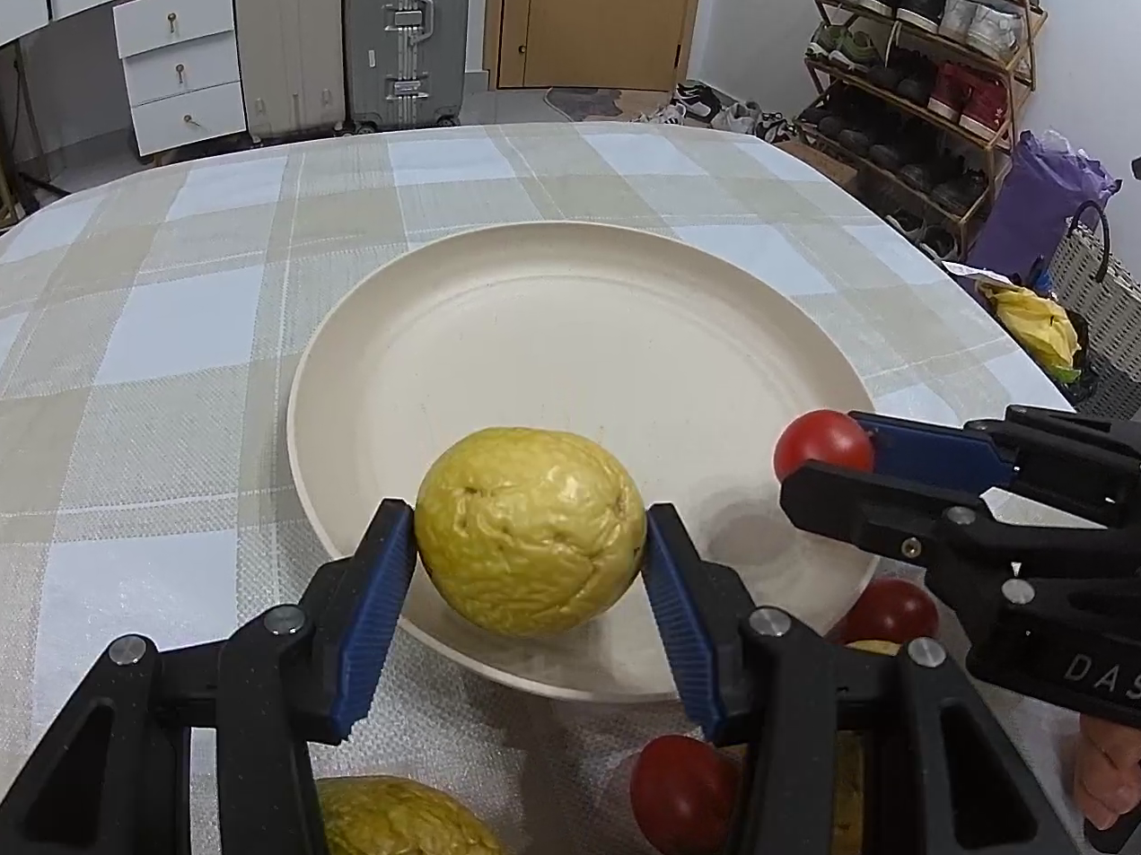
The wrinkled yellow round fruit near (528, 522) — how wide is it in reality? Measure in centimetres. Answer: 4.7 centimetres
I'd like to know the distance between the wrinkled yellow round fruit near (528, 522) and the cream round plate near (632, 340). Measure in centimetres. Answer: 13.3 centimetres
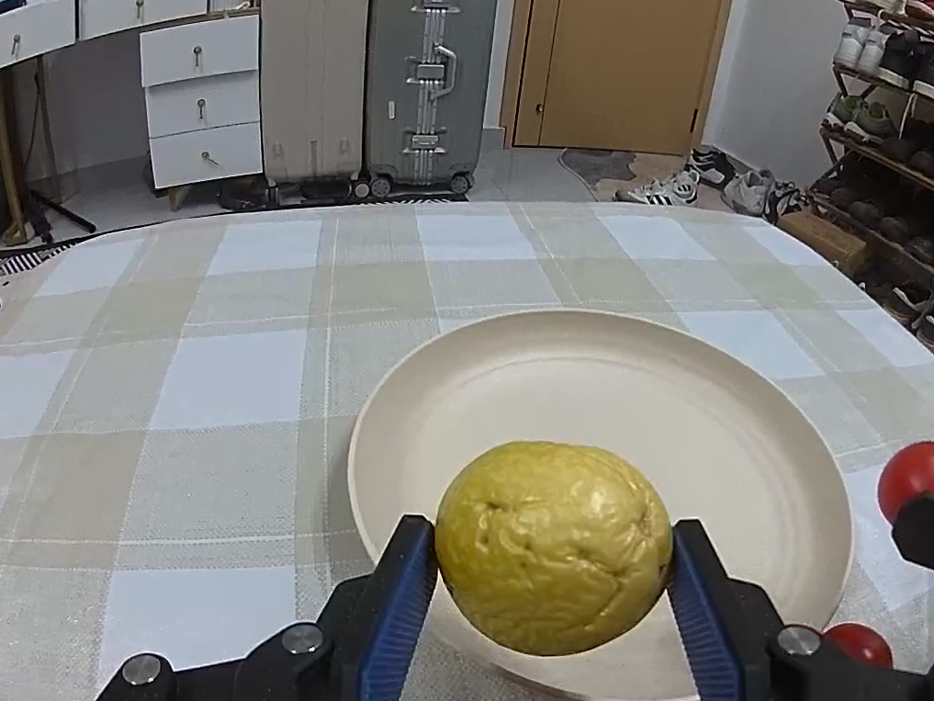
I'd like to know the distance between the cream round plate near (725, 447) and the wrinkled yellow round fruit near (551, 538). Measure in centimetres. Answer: 17.6 centimetres
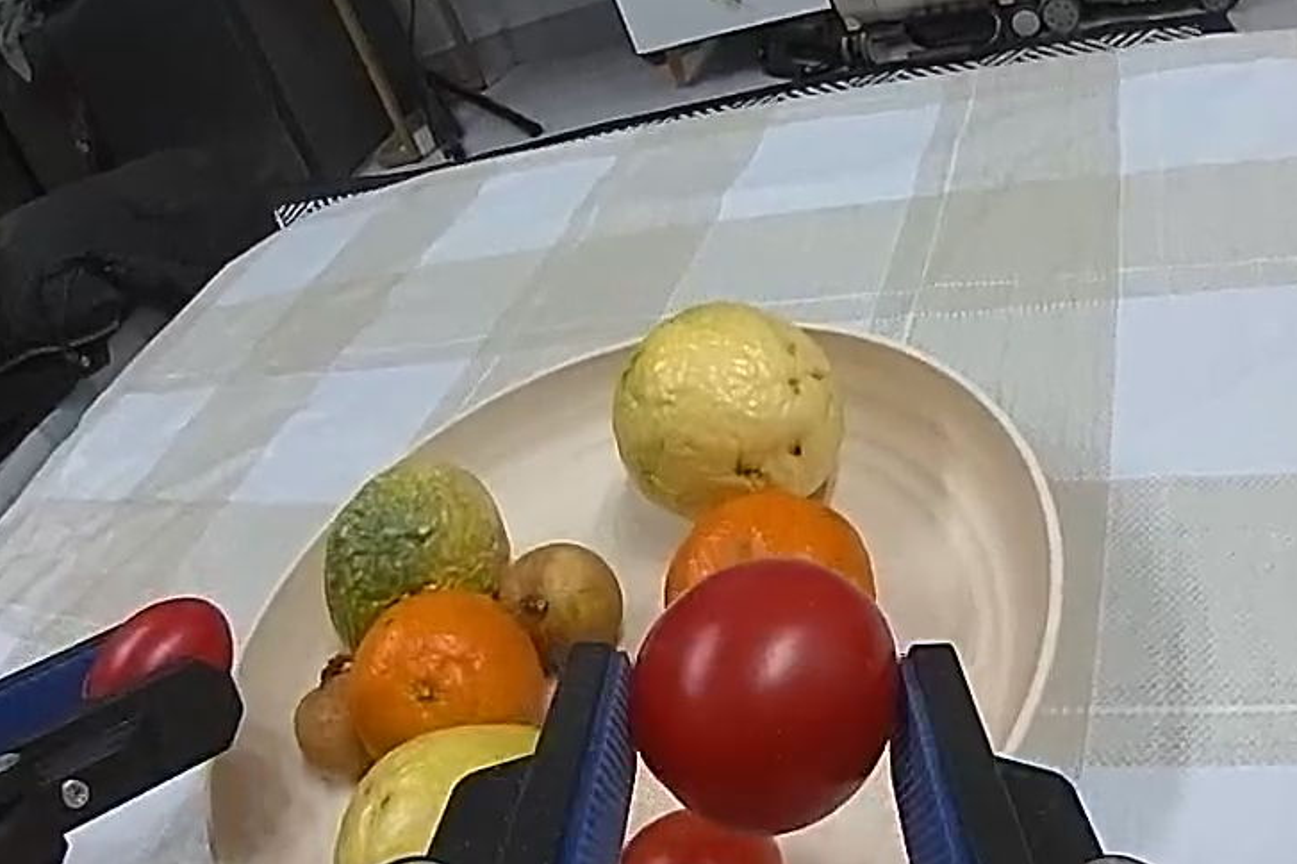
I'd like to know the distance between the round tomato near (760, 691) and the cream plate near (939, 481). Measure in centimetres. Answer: 14.6 centimetres
